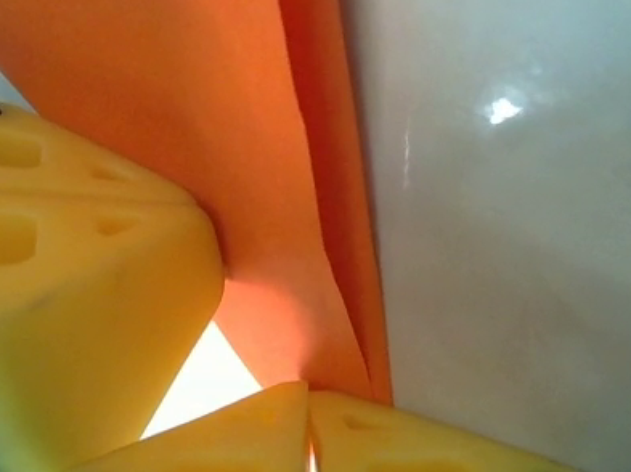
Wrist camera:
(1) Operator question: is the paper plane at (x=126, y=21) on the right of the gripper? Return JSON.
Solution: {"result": false}
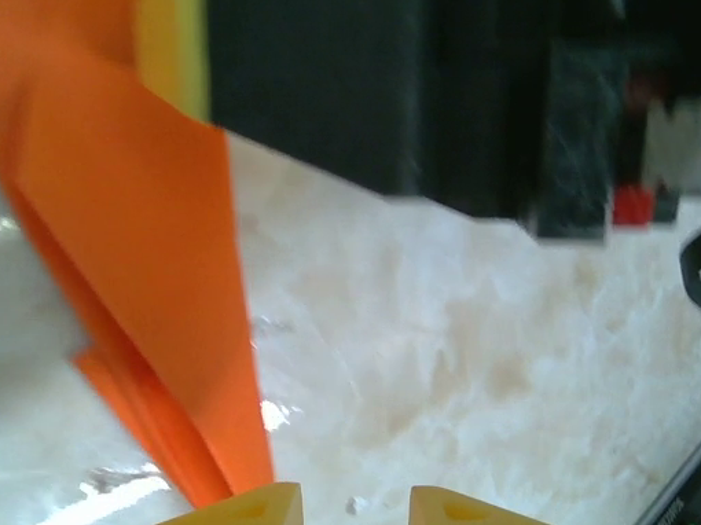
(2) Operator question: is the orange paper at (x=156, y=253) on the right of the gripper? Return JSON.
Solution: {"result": false}
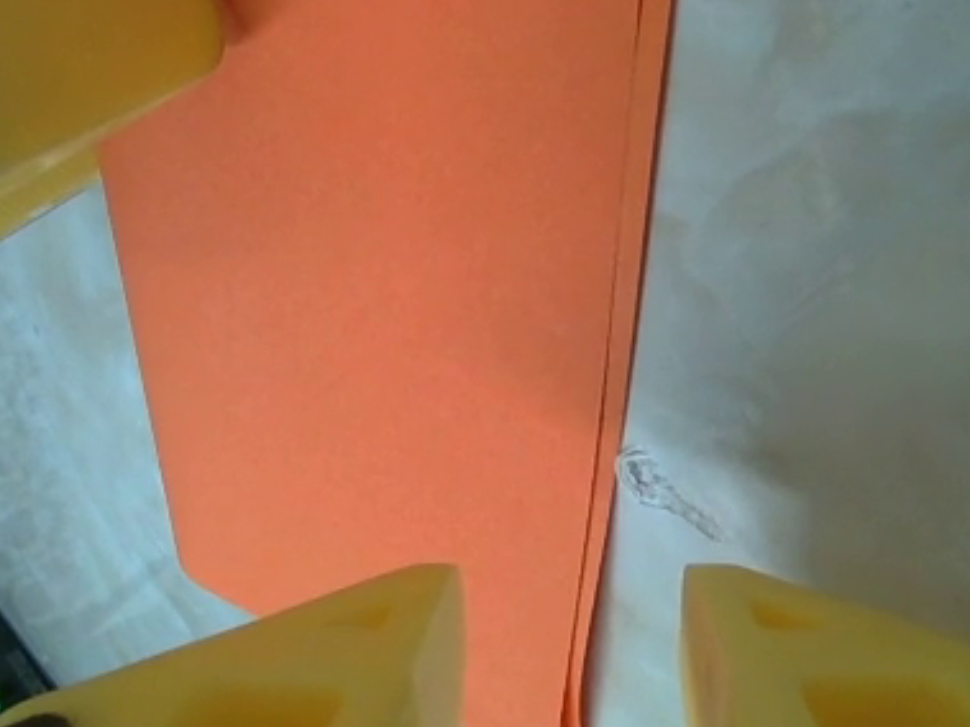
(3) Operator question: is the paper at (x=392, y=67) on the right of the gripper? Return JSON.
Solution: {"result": false}
